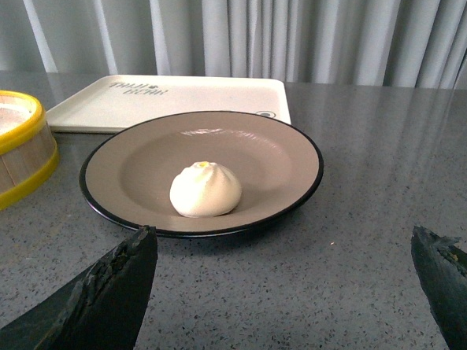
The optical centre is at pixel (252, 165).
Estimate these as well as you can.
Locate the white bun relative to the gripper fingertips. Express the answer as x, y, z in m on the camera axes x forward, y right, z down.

0.137, -0.043, -0.003

